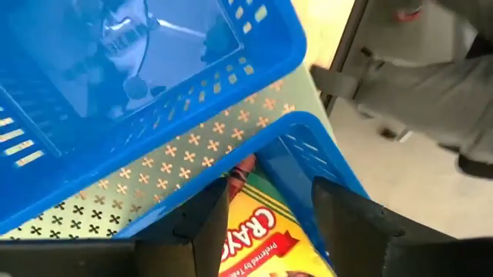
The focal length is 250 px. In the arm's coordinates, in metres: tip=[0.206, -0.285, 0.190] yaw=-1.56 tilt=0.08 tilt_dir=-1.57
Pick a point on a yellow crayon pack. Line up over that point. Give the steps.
Yellow crayon pack: pixel (258, 227)
Where the gripper would land: (266, 169)
Error right in the picture ≈ -0.005 m
Error up in the picture ≈ -0.025 m
Picture right, in the arm's axes = (cos(yaw), sin(yaw)) = (cos(-1.56), sin(-1.56)) = (0.011, -1.000)
Picture up, in the arm's axes = (-sin(yaw), cos(yaw)) = (1.000, 0.011)
Move = error right * picture right + error up * picture up = -0.005 * (0.011, -1.000) + (-0.025) * (1.000, 0.011) = (-0.025, 0.005) m
New position = tip + move = (0.206, -0.285) + (-0.025, 0.005) = (0.181, -0.280) m
Length of the move = sqrt((-0.025)^2 + 0.005^2) = 0.025 m
Lined up before the move (within 0.02 m)? 0.025 >= 0.02, so no
